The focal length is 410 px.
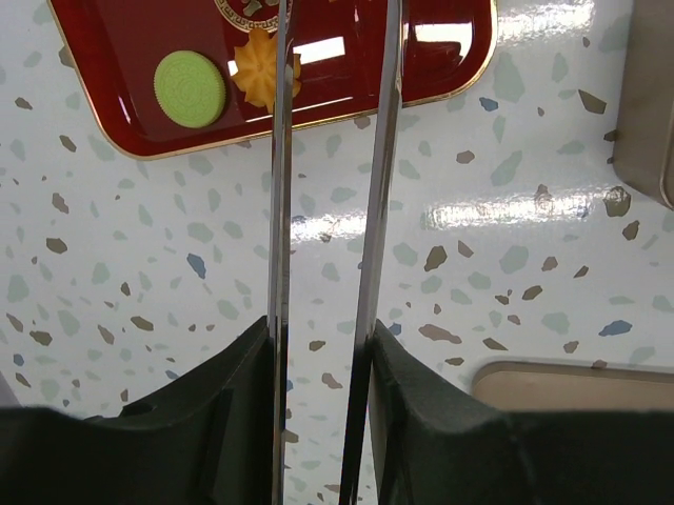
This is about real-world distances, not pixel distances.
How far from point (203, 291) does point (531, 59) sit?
0.269m

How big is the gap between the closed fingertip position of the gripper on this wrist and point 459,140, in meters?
0.152

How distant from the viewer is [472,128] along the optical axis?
238mm

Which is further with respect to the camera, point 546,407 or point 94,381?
point 94,381

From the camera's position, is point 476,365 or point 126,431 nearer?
point 126,431

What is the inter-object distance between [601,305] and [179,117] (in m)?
0.297

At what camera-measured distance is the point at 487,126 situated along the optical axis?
0.775 ft

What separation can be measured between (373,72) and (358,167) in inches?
2.22

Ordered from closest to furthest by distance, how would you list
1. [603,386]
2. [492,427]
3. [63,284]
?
[492,427]
[603,386]
[63,284]

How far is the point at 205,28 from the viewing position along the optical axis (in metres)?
0.241

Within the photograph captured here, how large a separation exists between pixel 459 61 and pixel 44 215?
0.322 metres

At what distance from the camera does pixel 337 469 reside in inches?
14.76

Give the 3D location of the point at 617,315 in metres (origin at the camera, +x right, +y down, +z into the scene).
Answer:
(0.180, 0.039, 0.267)

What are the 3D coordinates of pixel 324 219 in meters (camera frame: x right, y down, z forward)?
(-0.013, -0.025, 0.278)

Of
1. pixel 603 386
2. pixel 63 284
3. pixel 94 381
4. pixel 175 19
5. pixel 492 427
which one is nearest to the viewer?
pixel 492 427

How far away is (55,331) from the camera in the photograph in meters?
0.369

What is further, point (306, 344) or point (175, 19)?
point (306, 344)

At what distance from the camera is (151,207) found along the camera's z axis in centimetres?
29.8

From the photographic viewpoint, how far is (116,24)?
250mm

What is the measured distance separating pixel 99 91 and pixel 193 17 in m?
0.076

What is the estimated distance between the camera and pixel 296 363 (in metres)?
0.333

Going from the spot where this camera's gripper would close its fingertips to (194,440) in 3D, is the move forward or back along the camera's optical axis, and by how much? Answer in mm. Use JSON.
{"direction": "back", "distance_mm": 89}

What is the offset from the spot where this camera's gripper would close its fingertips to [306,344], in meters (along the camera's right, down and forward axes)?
(-0.021, 0.045, 0.175)

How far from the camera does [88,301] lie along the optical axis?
34.7 cm

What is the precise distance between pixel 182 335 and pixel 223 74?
0.690 feet

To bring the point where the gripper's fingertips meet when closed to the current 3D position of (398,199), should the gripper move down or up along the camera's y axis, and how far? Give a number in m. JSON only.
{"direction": "up", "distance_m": 0.061}

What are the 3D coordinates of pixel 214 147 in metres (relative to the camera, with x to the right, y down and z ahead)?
(-0.086, -0.072, 0.271)
